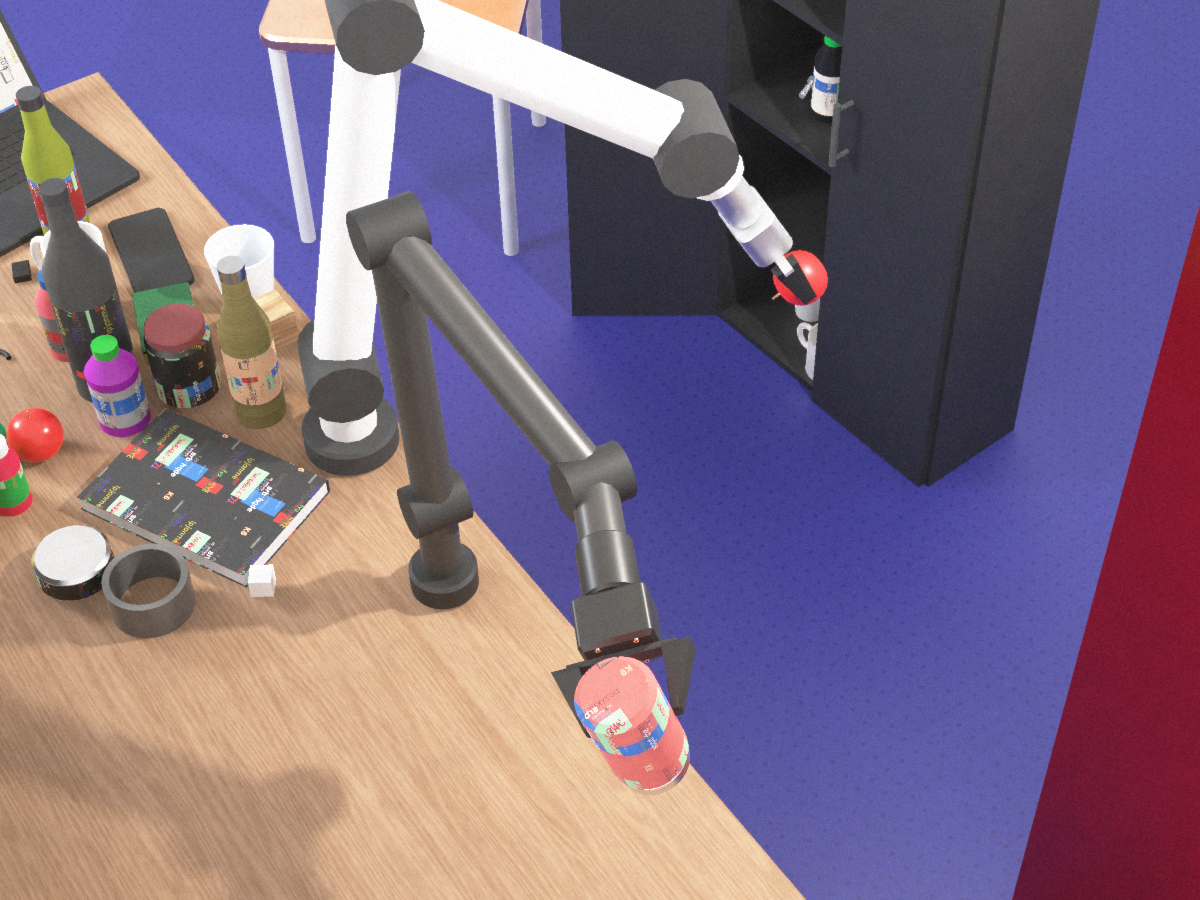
nearer the camera? the jar at (x=633, y=725) or the bottle at (x=116, y=388)
Answer in a sentence. Depth-wise, of the jar at (x=633, y=725) and the bottle at (x=116, y=388), the nearer is the jar.
Taking 10 feet as the threshold, is the can at (x=72, y=562) beyond it from the camera? No.
Between point (x=386, y=386) and point (x=31, y=201), which is nearer the lens? Answer in a sentence. Between point (x=31, y=201) and point (x=386, y=386), the one that comes first in depth is point (x=31, y=201).
